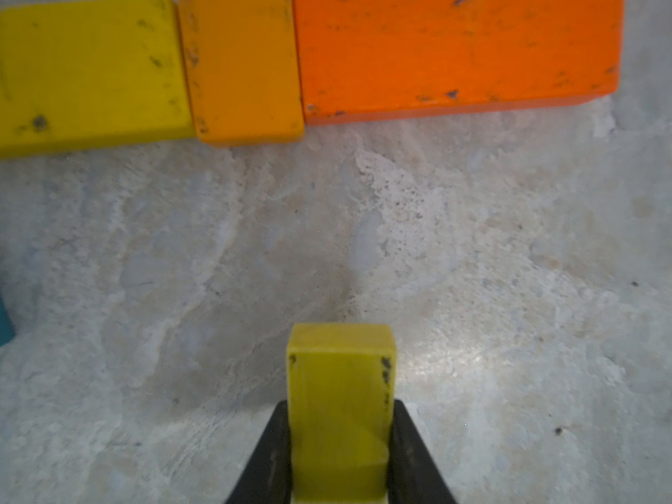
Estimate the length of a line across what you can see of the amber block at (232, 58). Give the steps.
Real span ≈ 2.8 cm
Opposite edges: (184, 63), (297, 52)
Span in pixels = √((297 - 184)² + (63 - 52)²) = 114 px
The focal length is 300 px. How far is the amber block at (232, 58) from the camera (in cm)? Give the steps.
Depth = focal length × real span / span in pixels = 300 × 2.8 / 114 = 7.4 cm
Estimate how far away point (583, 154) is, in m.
0.099
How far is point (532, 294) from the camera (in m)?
0.106
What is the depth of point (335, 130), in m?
0.092
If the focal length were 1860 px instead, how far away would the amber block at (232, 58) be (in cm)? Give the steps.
Depth = focal length × real span / span in pixels = 1860 × 2.8 / 114 = 45.7 cm
